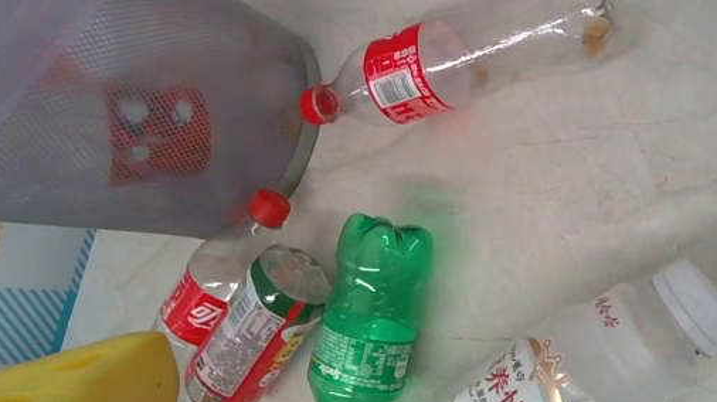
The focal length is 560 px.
Dragging the white-capped bottle at (561, 394) to the right in the image: toward the centre or away from the centre?
(a) away from the centre
(b) toward the centre
-> (a)
Viewing the camera frame through a mirror by mistake, on which side of the gripper would the green bottle at (366, 333) seem to be, right or left?
(a) left
(b) right
-> (b)
Which way, left or right, should a helper shove the white-capped bottle at (561, 394), as seen by the camera, so the gap between it and the gripper grows?
(a) right
(b) left
-> (a)
